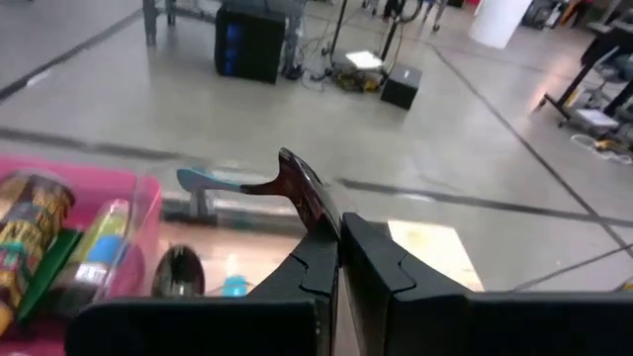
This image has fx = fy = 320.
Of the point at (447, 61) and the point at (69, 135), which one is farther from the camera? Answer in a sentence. The point at (447, 61), it's more distant.
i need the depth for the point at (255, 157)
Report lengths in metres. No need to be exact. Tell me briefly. 1.9 meters or so.
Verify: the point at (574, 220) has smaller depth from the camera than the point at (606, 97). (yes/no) yes
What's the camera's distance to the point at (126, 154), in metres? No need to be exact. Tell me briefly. Close to 1.7 meters.
